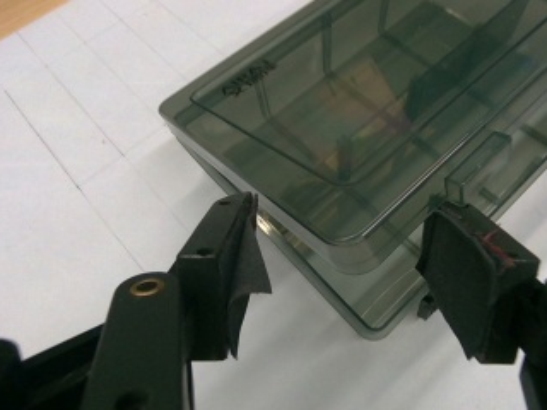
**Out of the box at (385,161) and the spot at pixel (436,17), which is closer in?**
The box at (385,161) sits closer.

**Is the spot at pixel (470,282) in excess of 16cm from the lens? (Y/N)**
N.

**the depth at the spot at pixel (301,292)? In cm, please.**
About 17.5cm from the camera.

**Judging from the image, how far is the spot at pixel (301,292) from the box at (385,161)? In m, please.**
My estimate is 0.083m.

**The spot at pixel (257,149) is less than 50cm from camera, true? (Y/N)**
Y.

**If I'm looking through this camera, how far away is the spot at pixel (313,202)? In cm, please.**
The camera is 19.2cm from the spot at pixel (313,202).

